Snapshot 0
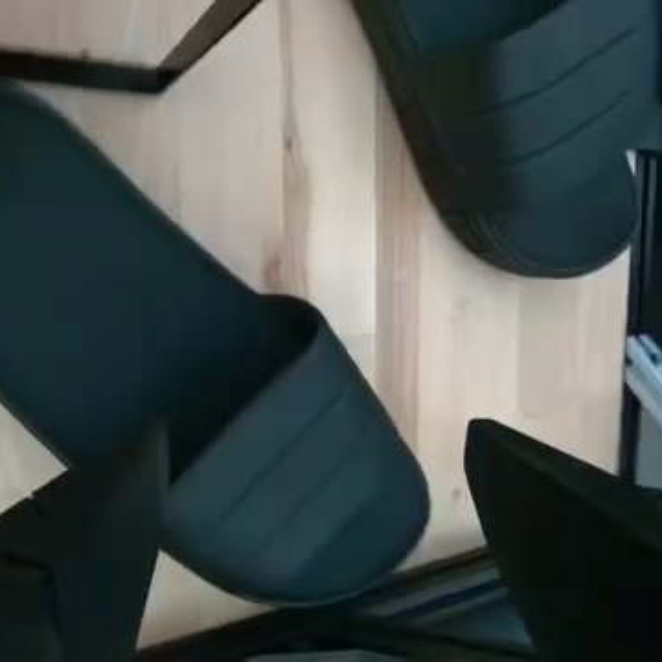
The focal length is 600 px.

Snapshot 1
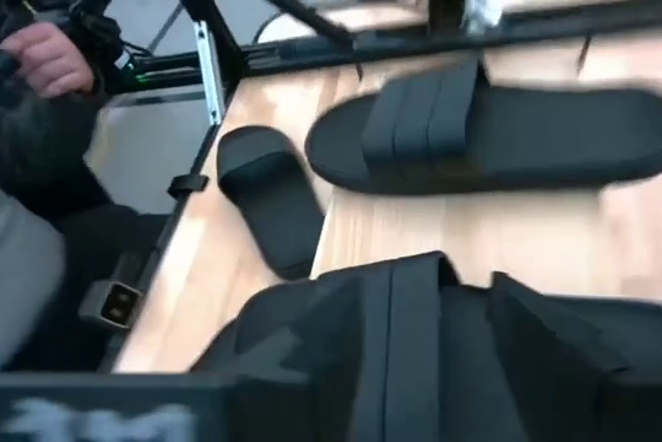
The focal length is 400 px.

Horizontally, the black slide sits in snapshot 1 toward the right.
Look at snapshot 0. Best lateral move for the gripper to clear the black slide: right.
